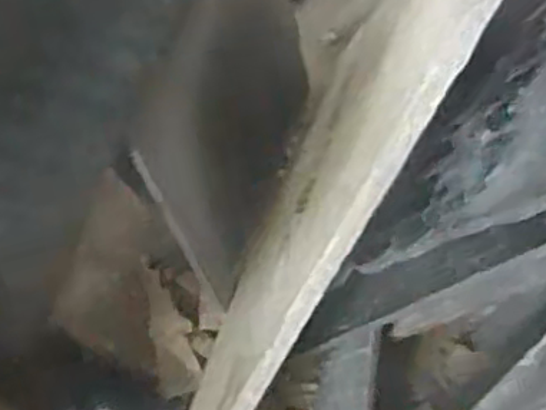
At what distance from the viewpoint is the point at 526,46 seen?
615mm

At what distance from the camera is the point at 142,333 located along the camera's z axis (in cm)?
85.6

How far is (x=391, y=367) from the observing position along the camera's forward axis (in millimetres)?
838

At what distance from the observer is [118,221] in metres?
0.90

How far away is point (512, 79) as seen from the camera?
60.5 centimetres

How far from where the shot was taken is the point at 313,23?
3.502 ft

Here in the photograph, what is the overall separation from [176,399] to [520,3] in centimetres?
48.1

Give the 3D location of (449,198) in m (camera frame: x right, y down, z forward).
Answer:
(0.123, -0.004, 0.599)

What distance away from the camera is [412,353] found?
857 mm

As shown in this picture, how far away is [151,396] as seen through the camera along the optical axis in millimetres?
824

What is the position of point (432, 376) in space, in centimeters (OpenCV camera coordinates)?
(15.8, 17.1, 84.9)

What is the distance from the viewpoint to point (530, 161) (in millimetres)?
530

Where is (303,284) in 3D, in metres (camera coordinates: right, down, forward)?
(0.022, 0.059, 0.630)
